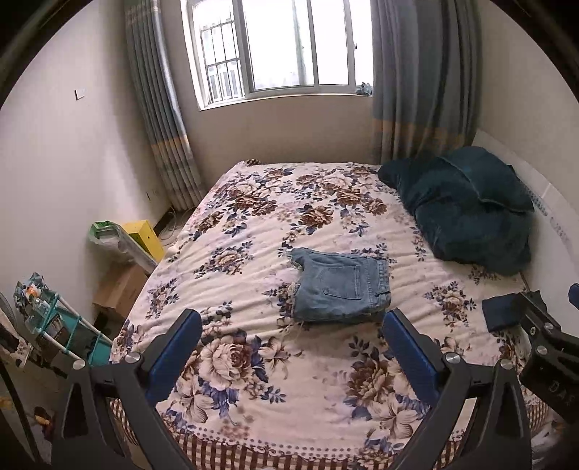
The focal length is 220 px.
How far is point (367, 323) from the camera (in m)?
0.662
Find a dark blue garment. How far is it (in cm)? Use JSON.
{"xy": [340, 287], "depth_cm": 65.4}
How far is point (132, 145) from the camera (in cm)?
143.8
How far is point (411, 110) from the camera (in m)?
1.213
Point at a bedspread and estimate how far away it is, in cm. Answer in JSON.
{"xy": [270, 391], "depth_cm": 52.8}
